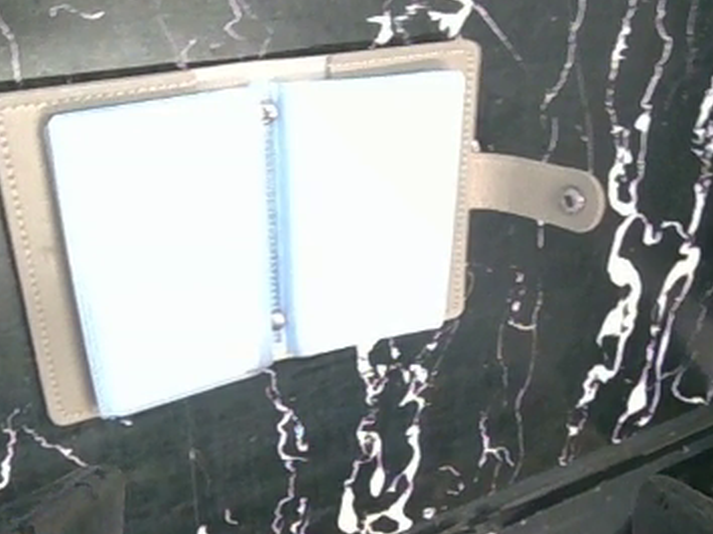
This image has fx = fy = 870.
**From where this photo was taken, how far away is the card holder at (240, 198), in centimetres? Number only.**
26.7

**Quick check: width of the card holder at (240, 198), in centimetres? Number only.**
10.1

